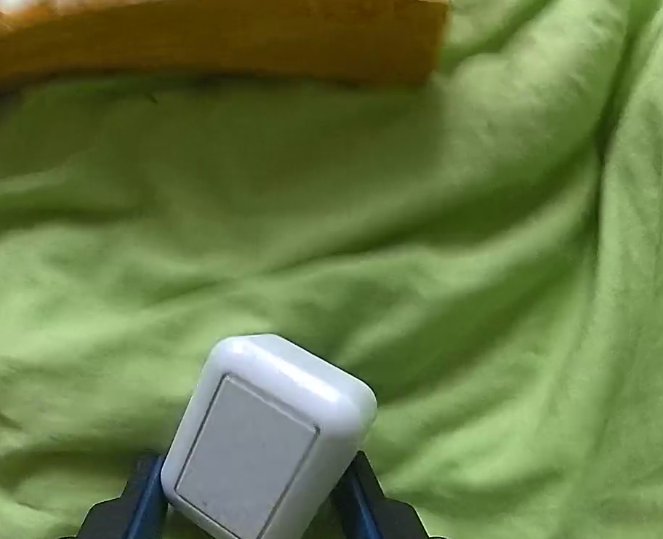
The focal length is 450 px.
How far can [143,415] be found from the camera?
4.09 inches

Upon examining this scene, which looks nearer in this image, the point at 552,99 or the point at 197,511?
the point at 197,511

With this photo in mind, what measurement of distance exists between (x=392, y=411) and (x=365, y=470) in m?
0.02

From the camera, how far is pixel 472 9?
0.594 ft

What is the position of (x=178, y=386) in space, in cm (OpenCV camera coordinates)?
(-3.9, 3.0, 10.7)

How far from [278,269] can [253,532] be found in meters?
0.07

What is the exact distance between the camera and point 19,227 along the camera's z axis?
0.14 metres

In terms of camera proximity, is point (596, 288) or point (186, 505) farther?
point (596, 288)

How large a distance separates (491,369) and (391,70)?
0.10 metres

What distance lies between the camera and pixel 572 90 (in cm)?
13.1

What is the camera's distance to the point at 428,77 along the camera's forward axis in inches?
5.50

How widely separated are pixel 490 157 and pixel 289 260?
6.9 centimetres

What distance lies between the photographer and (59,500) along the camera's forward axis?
0.310 ft

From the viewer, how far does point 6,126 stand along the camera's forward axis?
0.15 meters

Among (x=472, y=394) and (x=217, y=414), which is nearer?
(x=217, y=414)

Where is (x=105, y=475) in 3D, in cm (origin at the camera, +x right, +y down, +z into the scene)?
(-6.0, 5.5, 10.0)

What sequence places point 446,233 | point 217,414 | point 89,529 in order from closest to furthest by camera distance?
point 89,529, point 217,414, point 446,233

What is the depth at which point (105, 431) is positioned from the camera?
101mm

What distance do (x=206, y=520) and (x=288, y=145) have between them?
0.365ft

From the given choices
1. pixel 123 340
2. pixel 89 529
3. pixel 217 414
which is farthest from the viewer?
pixel 123 340

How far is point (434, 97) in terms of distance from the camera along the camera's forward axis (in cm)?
13.9

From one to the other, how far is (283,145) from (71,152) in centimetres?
7.9

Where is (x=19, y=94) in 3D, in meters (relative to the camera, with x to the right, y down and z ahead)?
(-0.130, -0.085, 0.152)
